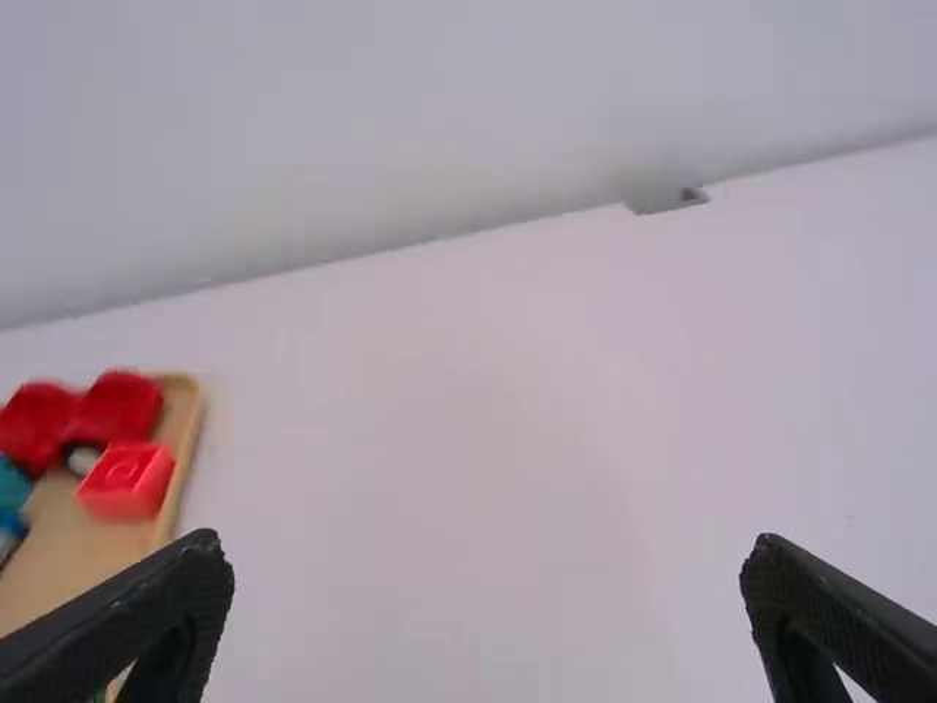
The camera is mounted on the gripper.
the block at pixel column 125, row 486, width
0.038 m or so.
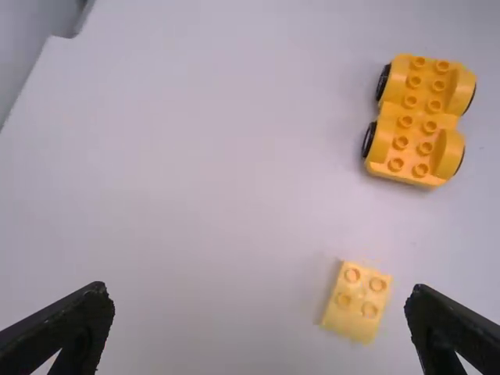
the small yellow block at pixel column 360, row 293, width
0.032 m or so.
